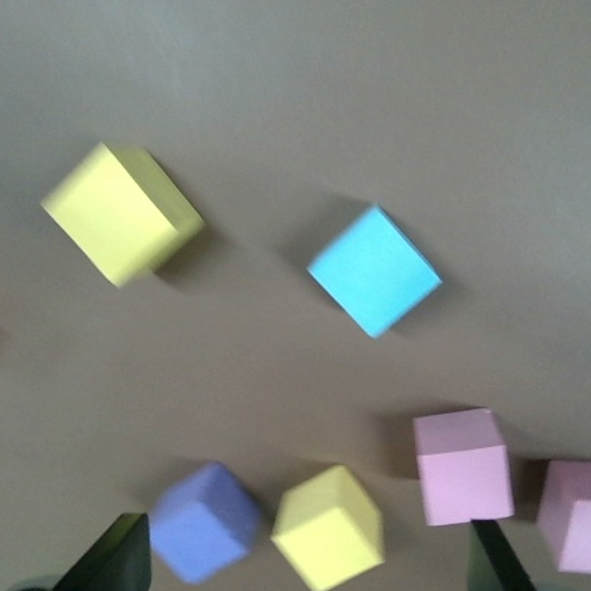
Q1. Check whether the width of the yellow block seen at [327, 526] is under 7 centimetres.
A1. no

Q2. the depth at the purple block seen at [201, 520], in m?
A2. 0.409

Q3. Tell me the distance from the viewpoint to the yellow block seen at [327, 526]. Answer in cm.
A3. 40.0

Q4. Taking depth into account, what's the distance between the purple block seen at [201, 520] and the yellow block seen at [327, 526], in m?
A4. 0.096

